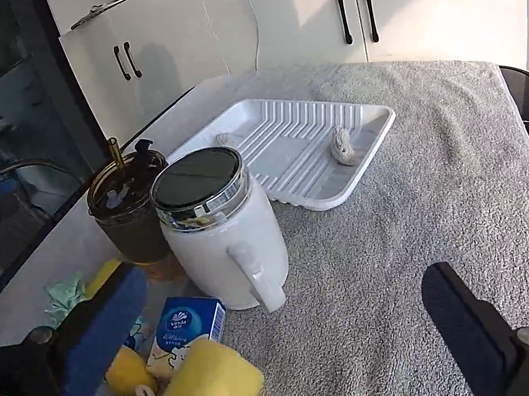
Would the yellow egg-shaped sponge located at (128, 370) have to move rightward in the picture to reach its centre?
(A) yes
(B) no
(A)
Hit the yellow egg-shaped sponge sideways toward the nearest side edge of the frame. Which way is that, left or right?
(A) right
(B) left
(B)
